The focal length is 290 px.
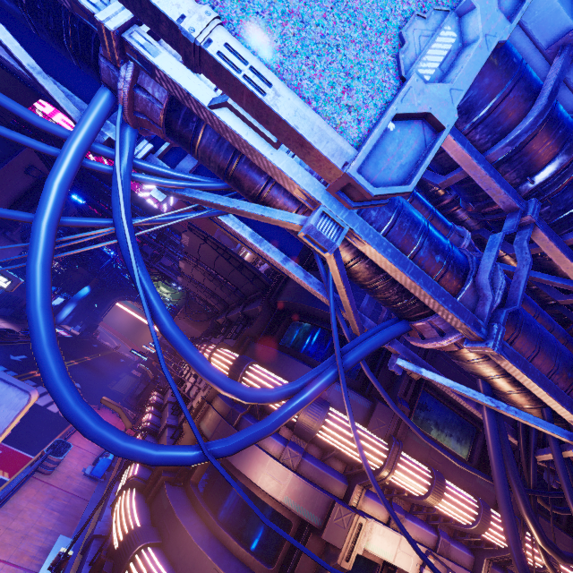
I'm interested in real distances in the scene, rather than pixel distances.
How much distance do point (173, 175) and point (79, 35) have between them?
1.59 meters

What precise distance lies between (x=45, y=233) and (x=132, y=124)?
163cm

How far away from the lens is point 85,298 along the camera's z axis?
56.2 metres

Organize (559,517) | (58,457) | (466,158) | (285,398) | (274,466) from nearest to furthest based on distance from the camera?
1. (285,398)
2. (466,158)
3. (274,466)
4. (559,517)
5. (58,457)

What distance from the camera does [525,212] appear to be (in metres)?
4.19

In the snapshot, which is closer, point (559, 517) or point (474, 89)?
point (474, 89)

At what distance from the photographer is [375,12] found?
2.39m

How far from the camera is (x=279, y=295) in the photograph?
10.5 metres

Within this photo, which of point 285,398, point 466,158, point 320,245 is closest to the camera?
point 320,245

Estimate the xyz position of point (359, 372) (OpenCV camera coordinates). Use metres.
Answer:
(2.13, 2.50, 8.37)

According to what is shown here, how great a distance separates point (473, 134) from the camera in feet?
13.6

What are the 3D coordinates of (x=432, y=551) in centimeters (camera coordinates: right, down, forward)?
(389, 705, 761)

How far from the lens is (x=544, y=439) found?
6672 mm

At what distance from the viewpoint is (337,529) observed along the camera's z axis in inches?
251

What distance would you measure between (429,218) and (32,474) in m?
20.1

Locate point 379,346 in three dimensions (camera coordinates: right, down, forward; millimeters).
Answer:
(1327, 865, 4102)

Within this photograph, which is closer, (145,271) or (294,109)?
(294,109)

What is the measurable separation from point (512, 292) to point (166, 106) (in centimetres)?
501

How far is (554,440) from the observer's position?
4566 millimetres

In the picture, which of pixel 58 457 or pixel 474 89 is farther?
pixel 58 457

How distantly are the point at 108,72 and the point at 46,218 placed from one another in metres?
1.69

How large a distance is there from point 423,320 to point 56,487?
19.2 metres

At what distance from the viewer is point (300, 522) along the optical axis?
6875 mm
